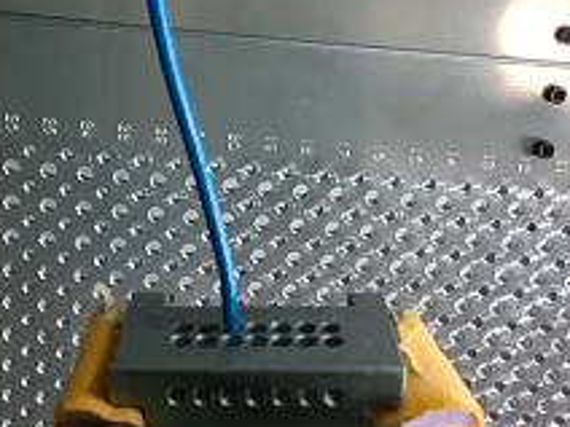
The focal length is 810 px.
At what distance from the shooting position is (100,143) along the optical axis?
1.427 ft

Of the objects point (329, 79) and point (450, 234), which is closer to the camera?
point (329, 79)

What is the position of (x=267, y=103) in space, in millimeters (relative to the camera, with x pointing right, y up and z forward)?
(-9, 59, 434)

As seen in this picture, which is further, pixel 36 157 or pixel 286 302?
pixel 286 302

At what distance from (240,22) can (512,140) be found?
160 mm

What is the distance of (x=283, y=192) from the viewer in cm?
44.8

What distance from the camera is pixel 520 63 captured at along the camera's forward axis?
438 millimetres

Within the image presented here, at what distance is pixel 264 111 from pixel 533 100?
0.14m

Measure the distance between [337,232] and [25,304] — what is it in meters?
0.18

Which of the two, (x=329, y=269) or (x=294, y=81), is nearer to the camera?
(x=294, y=81)

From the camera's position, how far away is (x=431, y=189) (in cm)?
45.4

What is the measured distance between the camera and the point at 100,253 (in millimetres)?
453

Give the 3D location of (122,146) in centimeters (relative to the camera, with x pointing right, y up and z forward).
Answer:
(-8.8, 3.7, 43.6)

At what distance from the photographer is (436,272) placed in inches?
18.51

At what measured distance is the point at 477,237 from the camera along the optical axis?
1.524 feet

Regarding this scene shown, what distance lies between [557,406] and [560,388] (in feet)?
0.04

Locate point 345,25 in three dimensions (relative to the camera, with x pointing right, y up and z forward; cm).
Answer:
(3.1, 9.8, 42.5)

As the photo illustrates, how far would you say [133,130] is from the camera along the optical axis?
0.43m

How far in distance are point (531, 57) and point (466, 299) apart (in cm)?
13.9

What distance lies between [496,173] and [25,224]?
0.26m

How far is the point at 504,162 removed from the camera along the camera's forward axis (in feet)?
1.48
